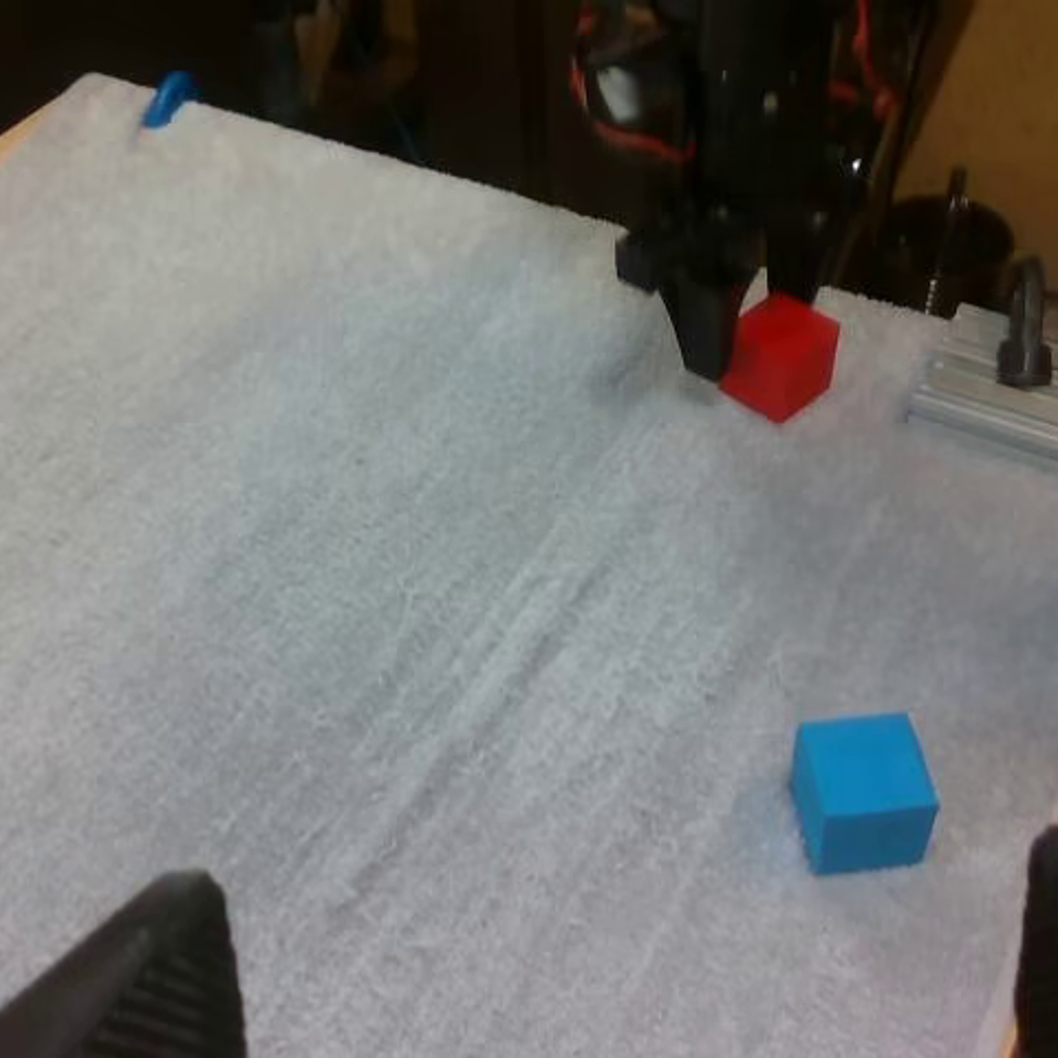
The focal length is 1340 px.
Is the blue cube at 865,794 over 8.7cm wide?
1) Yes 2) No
2)
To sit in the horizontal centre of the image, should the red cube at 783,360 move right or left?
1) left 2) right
1)
